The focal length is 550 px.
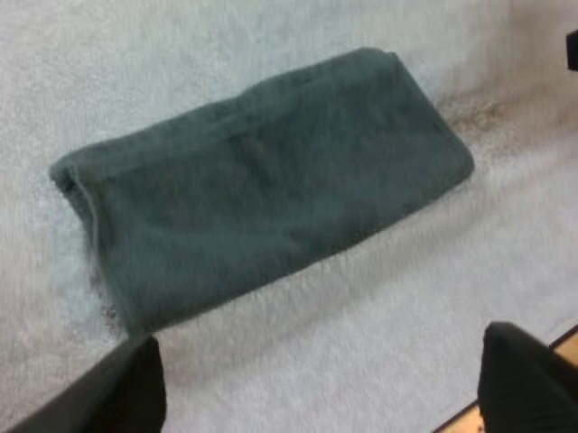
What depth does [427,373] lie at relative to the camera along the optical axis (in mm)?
424

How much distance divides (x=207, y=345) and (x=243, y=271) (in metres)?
0.056

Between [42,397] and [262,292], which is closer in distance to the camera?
[42,397]

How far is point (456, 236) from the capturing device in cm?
46.2

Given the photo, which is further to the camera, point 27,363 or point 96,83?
point 96,83

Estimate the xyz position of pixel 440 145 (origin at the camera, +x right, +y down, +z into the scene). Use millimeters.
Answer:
(120, -69, 471)

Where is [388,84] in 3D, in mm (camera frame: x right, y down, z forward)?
(76, -122, 473)

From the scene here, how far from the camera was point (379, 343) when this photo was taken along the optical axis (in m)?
0.419

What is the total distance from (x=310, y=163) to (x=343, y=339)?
0.137m

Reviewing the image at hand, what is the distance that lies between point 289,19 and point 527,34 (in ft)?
0.808

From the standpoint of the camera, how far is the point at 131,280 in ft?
1.208

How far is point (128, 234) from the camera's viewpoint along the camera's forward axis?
14.80 inches

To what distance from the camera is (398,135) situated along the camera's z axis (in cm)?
46.2

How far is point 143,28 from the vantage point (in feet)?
1.387

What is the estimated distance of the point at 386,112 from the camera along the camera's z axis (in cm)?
46.5

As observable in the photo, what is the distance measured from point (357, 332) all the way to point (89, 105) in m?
0.256

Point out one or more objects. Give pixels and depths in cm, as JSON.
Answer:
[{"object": "folded towel", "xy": [263, 180], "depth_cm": 41.6}]

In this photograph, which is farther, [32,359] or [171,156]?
[171,156]
